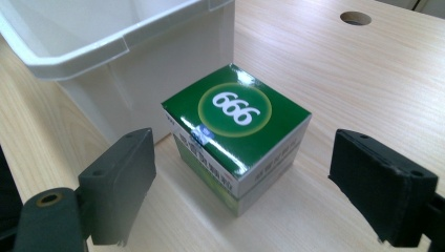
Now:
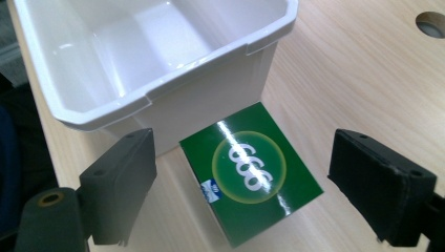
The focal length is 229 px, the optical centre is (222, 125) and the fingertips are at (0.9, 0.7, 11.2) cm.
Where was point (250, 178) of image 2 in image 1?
[239, 115]
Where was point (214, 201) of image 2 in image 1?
[207, 142]
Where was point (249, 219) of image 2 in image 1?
[247, 149]
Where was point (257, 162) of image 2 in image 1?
[242, 102]
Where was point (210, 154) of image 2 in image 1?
[195, 105]
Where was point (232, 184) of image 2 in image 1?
[222, 124]
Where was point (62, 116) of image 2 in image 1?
[35, 61]
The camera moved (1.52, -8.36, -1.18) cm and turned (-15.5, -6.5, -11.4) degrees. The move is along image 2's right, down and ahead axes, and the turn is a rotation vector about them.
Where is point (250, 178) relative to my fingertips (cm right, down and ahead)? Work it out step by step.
Same point in image 1: (239, 115)
Lens distortion: small
With the camera's turn undone = (239, 115) rotated by (15.5, 6.5, 11.4) degrees = (275, 57)
Shift in y = 57 - 178 = -121 px
Pixels from centre = 57 - 125 = -68 px
Depth = (focal length · move down - pixels from centre · move ahead) / shift = (229 · (-8.36) - (-68) · (-1.18)) / (-121) = (-1914.44 - 80.24) / (-121) = -1994.68 / (-121) = 16.5 cm
Right of the camera = (x - centre x) · depth / focal length = (250 - 222) · 16.5 / 229 = 2.0 cm
Down from the camera = (y - centre y) · depth / focal length = (178 - 125) · 16.5 / 229 = 3.8 cm
Offset = (right, down, depth) - fingertips = (2.0, 3.8, 16.5) - (0.9, 0.7, 11.2) = (1.1, 3.1, 5.3) cm
Is that point where the fingertips would close? no
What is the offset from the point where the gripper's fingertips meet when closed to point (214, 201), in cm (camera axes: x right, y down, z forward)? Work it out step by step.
Same point in image 1: (207, 142)
Lens distortion: small
With the camera's turn undone = (207, 142) rotated by (15.5, 6.5, 11.4) degrees = (236, 79)
Shift in y = 79 - 201 = -122 px
Pixels from centre = 79 - 125 = -46 px
Depth = (focal length · move down - pixels from centre · move ahead) / shift = (229 · (-8.36) - (-46) · (-1.18)) / (-122) = (-1914.44 - 54.28) / (-122) = -1968.72 / (-122) = 16.1 cm
Right of the camera = (x - centre x) · depth / focal length = (214 - 222) · 16.1 / 229 = -0.6 cm
Down from the camera = (y - centre y) · depth / focal length = (201 - 125) · 16.1 / 229 = 5.3 cm
Offset = (right, down, depth) - fingertips = (-0.6, 5.3, 16.1) - (0.9, 0.7, 11.2) = (-1.5, 4.6, 4.9) cm
Is that point where the fingertips would close? no
